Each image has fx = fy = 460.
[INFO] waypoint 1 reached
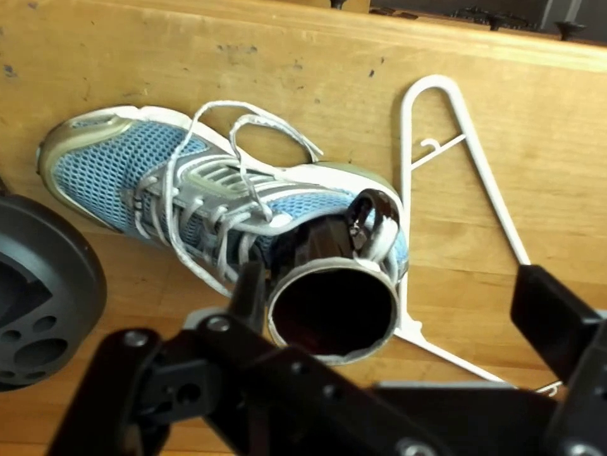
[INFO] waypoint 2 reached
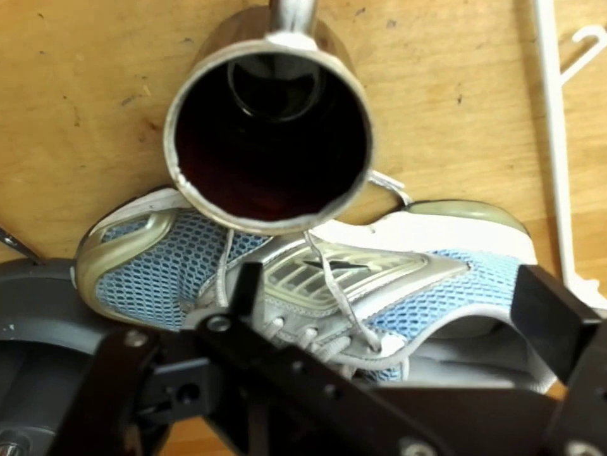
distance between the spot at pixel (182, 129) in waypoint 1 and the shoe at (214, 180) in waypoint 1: 5cm
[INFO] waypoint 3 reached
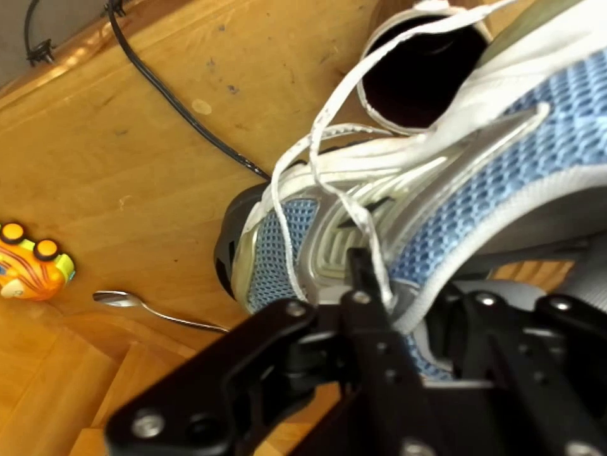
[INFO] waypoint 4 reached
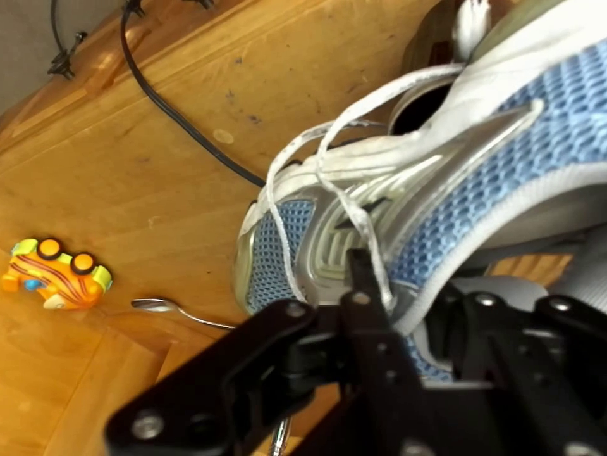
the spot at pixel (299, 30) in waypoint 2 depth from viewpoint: 14cm
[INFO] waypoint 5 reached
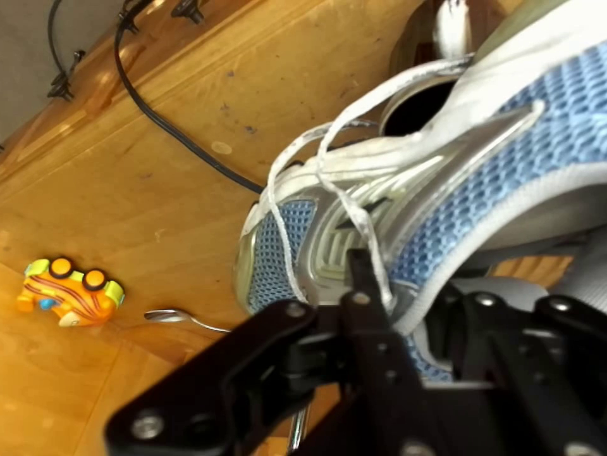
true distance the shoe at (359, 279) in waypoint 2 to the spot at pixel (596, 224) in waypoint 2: 18cm
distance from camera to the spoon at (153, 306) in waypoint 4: 66cm
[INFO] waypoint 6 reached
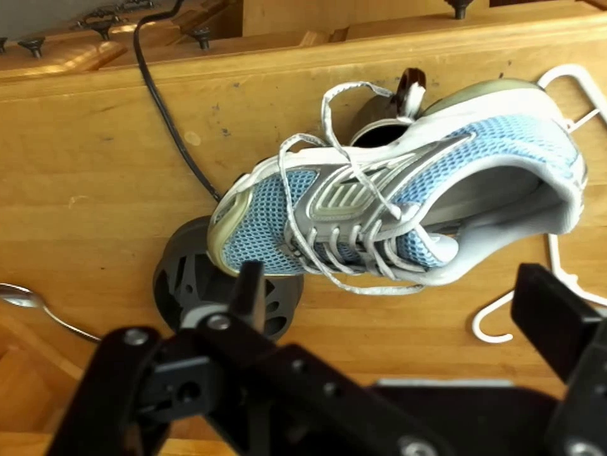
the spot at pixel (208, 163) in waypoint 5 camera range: 39cm
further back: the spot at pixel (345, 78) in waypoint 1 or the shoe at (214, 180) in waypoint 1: the spot at pixel (345, 78) in waypoint 1
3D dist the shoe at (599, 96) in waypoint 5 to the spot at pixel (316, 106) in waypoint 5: 22cm
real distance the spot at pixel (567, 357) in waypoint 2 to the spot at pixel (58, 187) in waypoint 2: 26cm
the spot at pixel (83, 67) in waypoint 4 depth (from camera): 51cm
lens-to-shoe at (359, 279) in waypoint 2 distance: 22cm
